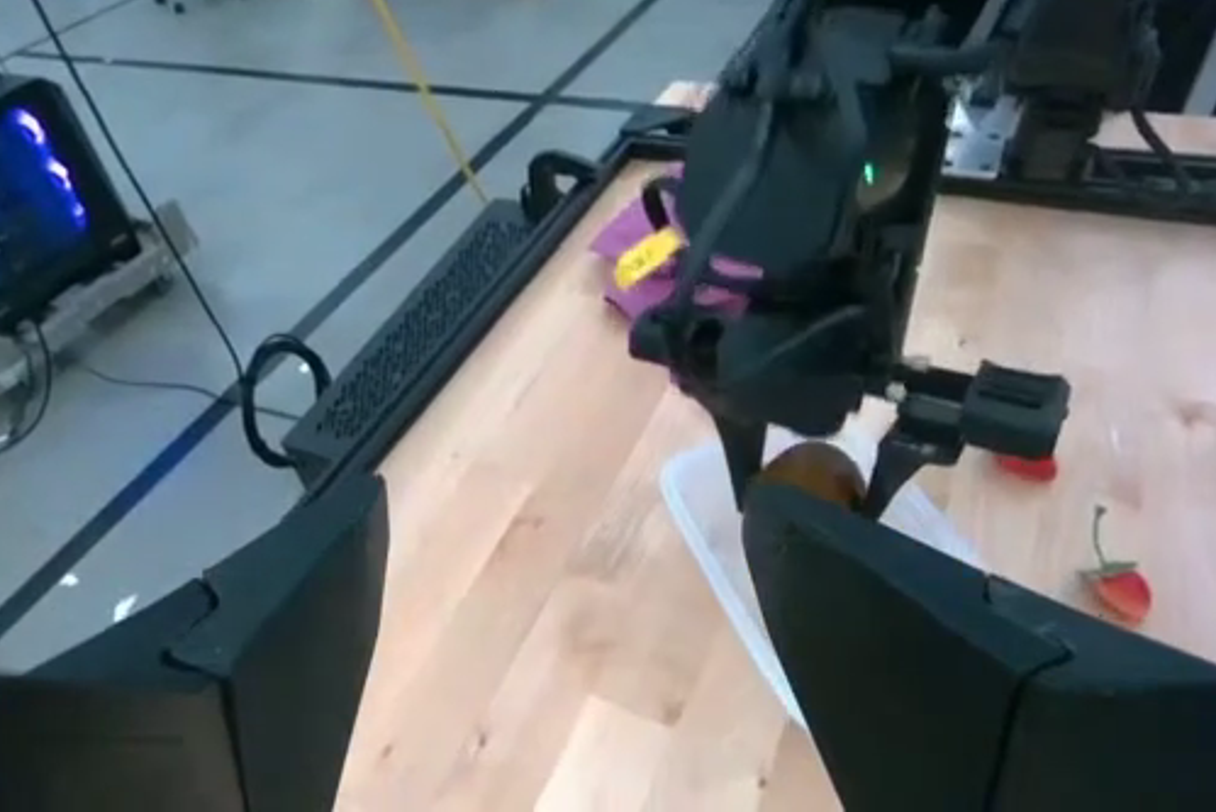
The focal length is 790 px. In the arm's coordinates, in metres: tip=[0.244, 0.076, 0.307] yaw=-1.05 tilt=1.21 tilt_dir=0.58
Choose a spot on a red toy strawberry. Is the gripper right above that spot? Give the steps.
Red toy strawberry: pixel (1119, 588)
Where the gripper would land: below the image
Error right in the image ≈ 0.262 m
Error up in the image ≈ 0.162 m
Image right, in the arm's axes = (cos(yaw), sin(yaw)) = (cos(-1.05), sin(-1.05)) = (0.498, -0.867)
Image up, in the arm's axes = (-sin(yaw), cos(yaw)) = (0.867, 0.498)
Move = error right * image right + error up * image up = 0.262 * (0.498, -0.867) + 0.162 * (0.867, 0.498) = (0.271, -0.146) m
New position = tip + move = (0.244, 0.076) + (0.271, -0.146) = (0.515, -0.070) m
Distance to move = sqrt(0.271^2 + (-0.146)^2) = 0.308 m
Lined up (within 0.02 m)? 0.308 >= 0.02, so no
